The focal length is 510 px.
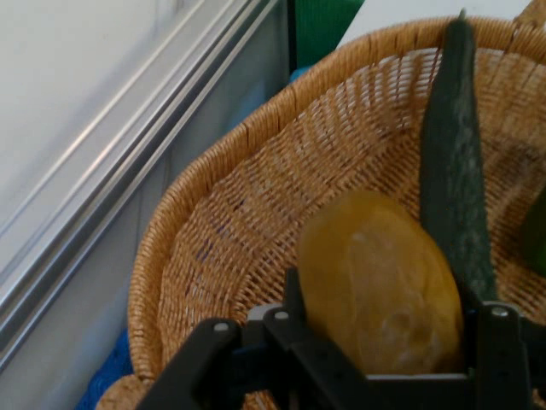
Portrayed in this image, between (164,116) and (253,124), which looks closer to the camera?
(253,124)

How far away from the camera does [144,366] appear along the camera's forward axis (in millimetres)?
243

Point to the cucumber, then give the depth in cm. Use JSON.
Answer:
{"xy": [452, 163], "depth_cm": 29.2}

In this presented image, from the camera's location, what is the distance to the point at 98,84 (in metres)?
0.50

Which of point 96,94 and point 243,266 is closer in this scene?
point 243,266

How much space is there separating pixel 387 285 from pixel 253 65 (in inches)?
26.36

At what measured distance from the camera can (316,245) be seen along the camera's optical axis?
15.3 centimetres

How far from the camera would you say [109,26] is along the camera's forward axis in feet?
1.61

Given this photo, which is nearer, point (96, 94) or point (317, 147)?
point (317, 147)

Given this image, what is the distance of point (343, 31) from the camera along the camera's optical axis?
0.74 m

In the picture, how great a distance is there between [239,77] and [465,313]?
0.63m

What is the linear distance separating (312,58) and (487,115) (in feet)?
1.49

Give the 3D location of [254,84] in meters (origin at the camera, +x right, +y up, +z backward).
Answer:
(-0.029, 0.185, -0.794)

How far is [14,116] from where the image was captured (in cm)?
42.3

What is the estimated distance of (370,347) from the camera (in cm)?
13.2

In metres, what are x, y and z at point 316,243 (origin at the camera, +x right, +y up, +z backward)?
(0.013, -0.011, -0.153)

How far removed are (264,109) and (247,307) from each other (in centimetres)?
12.8

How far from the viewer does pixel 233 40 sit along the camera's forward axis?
1.930 feet

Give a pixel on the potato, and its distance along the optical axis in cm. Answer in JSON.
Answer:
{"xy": [380, 286], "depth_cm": 13.9}
